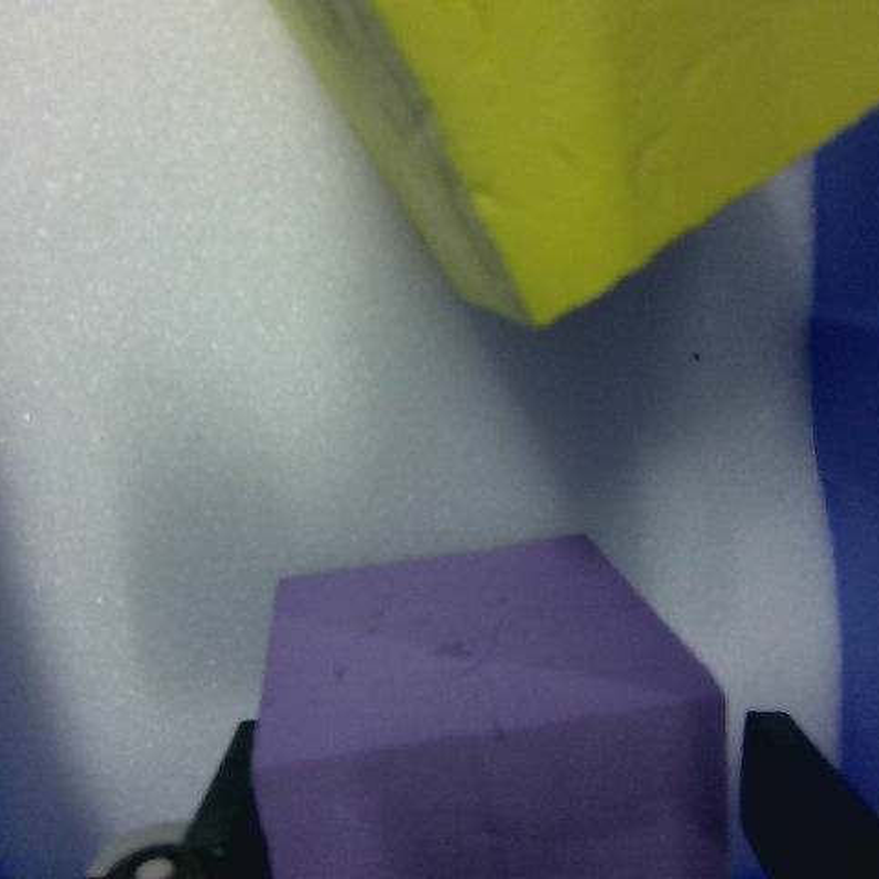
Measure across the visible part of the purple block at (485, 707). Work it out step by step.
True size ≈ 6.1 cm
Opposite edges: (260, 707), (724, 707)
Size in the image = 724 - 260 = 464 px
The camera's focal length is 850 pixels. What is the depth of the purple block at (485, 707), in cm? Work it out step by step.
Depth = focal length * true size / size in the image = 850 * 6.1 / 464 = 11.2 cm
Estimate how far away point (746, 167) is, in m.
0.09
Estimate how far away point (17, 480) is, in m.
0.15
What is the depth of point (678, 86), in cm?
8.8
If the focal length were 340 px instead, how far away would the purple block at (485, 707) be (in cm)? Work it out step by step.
Depth = focal length * true size / size in the image = 340 * 6.1 / 464 = 4.5 cm
